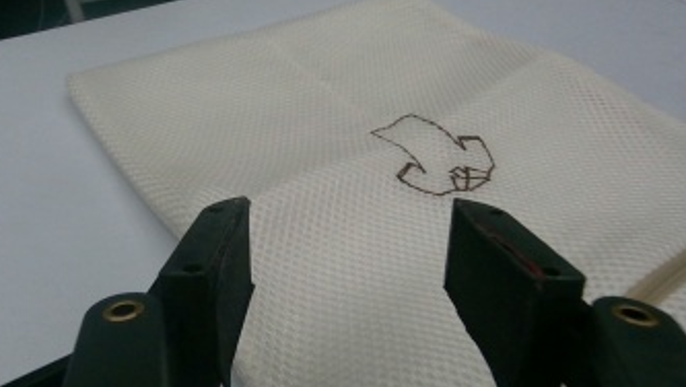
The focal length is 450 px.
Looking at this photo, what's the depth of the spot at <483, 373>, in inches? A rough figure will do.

7 inches

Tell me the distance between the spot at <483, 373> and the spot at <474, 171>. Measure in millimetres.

118 millimetres

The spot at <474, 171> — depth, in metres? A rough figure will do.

0.25 metres

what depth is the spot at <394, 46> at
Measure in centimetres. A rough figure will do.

35 centimetres

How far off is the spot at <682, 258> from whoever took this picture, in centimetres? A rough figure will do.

22 centimetres

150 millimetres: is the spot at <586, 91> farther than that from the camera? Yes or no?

Yes

